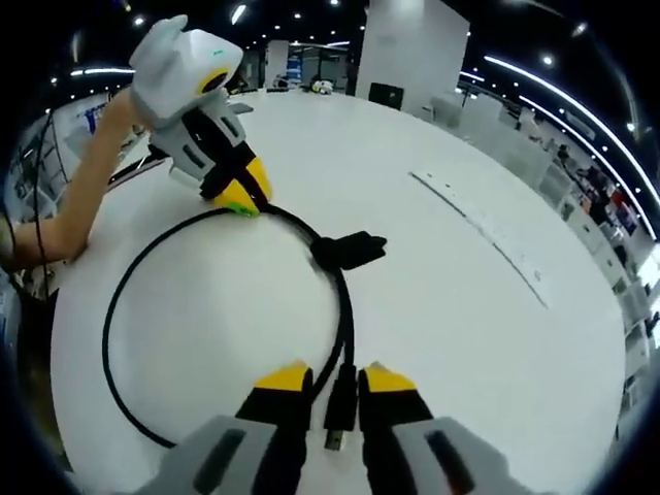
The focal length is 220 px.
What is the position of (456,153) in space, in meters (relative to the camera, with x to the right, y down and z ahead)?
(0.351, -0.308, 0.486)

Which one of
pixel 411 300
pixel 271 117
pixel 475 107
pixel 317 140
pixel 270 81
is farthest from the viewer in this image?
pixel 270 81

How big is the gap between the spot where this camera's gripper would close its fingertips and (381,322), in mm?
32

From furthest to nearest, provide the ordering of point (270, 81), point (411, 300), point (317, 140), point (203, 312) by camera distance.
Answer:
point (270, 81) > point (317, 140) > point (411, 300) > point (203, 312)

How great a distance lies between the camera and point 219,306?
140 mm

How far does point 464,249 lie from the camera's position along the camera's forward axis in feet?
0.688

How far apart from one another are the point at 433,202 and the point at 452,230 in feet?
0.184

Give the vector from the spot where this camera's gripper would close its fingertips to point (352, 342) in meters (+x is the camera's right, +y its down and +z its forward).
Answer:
(0.001, -0.004, 0.004)

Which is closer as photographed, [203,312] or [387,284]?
[203,312]

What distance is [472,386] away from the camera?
115 mm

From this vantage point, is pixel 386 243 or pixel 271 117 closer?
pixel 386 243

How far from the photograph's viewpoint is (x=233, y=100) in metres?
0.833

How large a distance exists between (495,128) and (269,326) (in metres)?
2.453

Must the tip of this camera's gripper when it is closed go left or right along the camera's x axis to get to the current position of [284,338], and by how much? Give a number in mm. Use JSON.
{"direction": "left", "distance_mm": 43}

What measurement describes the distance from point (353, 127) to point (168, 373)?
58.3 cm

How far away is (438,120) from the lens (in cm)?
185.7

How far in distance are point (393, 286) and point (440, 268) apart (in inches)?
2.27

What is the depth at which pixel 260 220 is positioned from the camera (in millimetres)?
203

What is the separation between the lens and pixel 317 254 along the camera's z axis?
17.2cm

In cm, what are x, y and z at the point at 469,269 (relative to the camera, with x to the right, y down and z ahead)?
(14.1, 0.8, 19.1)

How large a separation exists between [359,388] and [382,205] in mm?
199

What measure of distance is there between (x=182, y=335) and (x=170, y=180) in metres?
0.263

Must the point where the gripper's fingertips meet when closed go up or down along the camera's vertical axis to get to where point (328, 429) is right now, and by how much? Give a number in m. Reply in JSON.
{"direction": "down", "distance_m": 0.033}

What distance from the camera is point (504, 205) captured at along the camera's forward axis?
31.5 centimetres

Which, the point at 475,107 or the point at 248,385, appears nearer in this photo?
the point at 248,385

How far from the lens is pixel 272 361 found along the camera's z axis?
0.397ft

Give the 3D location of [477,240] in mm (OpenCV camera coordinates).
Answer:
(180, -26, 225)
